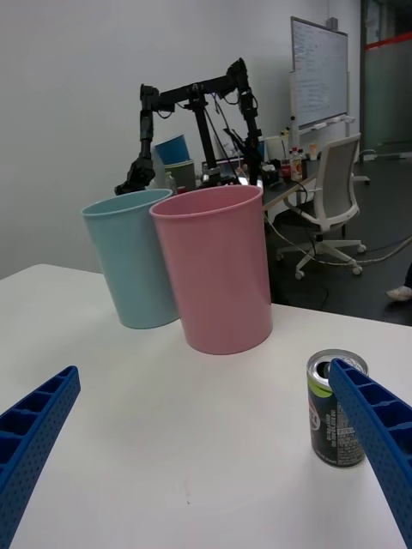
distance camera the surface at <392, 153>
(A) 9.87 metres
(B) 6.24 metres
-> (B) 6.24 metres
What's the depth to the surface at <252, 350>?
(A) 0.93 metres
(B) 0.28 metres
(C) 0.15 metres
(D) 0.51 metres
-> (D) 0.51 metres
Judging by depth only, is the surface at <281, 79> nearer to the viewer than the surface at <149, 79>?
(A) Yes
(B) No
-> (B) No
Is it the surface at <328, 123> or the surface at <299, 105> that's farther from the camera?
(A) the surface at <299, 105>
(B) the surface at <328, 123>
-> (B) the surface at <328, 123>
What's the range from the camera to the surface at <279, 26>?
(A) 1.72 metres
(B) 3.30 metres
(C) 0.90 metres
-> (B) 3.30 metres
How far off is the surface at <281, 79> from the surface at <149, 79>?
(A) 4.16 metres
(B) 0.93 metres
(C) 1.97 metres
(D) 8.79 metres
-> (C) 1.97 metres
